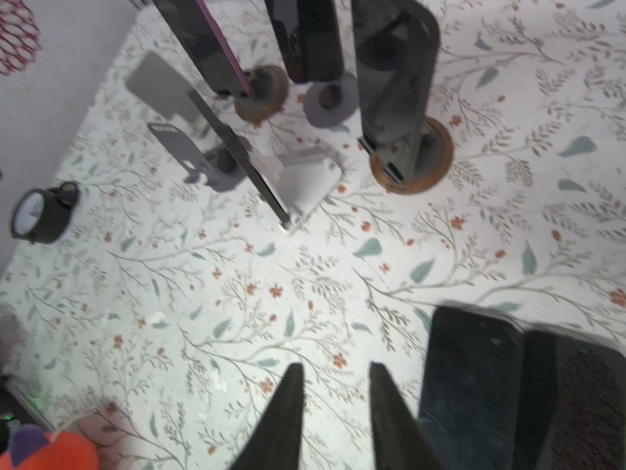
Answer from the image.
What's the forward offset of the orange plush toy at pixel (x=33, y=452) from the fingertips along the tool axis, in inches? 3.5 in
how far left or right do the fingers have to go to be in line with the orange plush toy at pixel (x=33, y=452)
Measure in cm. left by 32.0 cm
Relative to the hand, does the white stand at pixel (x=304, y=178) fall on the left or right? left
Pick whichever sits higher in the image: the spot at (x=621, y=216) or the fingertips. the spot at (x=621, y=216)
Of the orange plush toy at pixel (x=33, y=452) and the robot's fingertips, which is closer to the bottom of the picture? the orange plush toy at pixel (x=33, y=452)
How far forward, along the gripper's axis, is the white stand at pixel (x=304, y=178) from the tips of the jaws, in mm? 260 mm
